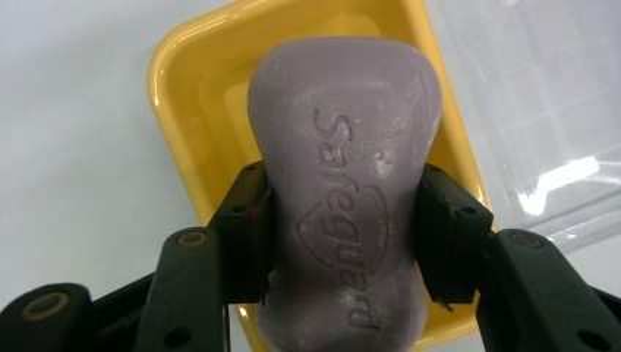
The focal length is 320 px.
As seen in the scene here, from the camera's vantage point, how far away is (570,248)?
14.2 centimetres

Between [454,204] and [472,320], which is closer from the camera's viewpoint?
[454,204]

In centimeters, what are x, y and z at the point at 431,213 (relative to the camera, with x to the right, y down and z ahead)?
(2.9, 0.9, 7.7)

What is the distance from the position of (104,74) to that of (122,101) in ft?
0.047

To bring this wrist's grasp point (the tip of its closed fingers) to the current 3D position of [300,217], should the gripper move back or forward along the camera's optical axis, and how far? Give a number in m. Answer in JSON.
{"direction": "back", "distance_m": 0.040}

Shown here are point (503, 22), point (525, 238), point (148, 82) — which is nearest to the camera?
point (525, 238)

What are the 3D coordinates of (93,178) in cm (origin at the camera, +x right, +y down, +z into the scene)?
(-10.0, 0.1, 14.5)

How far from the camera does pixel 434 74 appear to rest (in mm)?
74

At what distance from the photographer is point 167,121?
10.3 cm

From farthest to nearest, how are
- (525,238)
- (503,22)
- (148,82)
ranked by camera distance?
(503,22) → (148,82) → (525,238)

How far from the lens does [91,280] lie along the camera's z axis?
0.496 ft

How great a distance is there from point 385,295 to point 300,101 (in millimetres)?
48

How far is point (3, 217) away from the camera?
14.9cm

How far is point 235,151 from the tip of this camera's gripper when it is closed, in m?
0.045

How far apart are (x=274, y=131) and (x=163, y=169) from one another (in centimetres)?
9.2

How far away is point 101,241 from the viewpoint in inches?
5.85

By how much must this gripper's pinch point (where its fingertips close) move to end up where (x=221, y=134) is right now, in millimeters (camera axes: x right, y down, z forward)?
(-44, -24, 11)

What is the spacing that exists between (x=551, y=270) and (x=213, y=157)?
0.103 meters

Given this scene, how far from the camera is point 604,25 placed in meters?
0.131

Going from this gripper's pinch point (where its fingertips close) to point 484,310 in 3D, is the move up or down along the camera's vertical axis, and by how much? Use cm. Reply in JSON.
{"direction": "down", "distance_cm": 2.3}

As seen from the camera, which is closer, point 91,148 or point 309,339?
point 309,339

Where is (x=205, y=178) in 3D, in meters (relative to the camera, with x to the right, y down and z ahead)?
(-0.036, 0.001, 0.109)

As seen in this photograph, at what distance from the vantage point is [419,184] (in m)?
0.083

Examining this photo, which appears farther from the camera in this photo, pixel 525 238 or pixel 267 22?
pixel 267 22

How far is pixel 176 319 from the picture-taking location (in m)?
0.050

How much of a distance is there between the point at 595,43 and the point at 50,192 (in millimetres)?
248

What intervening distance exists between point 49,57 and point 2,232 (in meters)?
0.085
